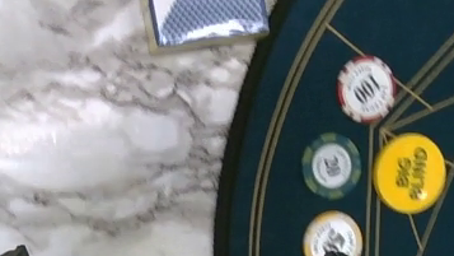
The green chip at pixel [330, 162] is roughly 0.040 metres across.
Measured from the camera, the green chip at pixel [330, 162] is 0.311 metres away.
